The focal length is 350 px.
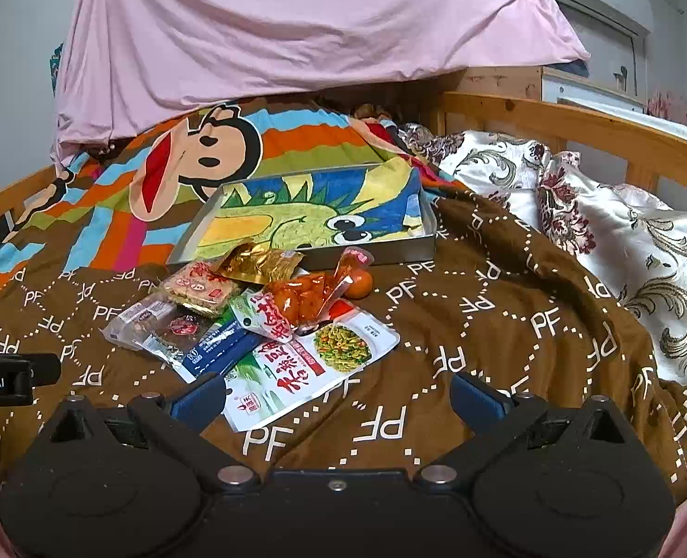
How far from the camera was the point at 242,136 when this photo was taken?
71.5 cm

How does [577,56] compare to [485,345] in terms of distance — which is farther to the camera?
[577,56]

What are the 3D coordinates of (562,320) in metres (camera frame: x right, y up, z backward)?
(0.182, -0.033, -0.245)

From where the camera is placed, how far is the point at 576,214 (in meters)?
0.318

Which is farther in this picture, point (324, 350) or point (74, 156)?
point (74, 156)

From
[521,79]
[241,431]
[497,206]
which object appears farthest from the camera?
[521,79]

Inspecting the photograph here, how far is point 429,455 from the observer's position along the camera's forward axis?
193 millimetres

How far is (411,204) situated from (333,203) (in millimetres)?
137

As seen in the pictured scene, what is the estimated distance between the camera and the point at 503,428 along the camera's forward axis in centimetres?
7.0

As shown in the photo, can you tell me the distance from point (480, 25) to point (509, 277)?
2.390 ft

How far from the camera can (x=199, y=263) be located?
15.56 inches

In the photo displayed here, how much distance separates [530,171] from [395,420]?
0.432 metres

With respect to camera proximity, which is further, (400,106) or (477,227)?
(400,106)

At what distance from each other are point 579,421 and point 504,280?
0.922 ft

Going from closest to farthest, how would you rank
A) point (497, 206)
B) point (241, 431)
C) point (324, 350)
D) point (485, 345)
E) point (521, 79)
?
point (241, 431)
point (485, 345)
point (324, 350)
point (497, 206)
point (521, 79)

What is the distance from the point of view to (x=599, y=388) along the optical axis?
185 mm

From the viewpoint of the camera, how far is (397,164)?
578 millimetres

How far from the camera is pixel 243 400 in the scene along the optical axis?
0.257 m

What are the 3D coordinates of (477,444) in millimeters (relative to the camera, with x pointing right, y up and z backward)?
(29, -35, -64)

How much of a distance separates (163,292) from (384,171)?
1.369 feet

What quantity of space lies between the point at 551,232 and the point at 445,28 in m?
0.666

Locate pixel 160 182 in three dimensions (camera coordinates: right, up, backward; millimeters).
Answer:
(-376, 201, -625)

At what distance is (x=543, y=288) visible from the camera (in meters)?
0.280
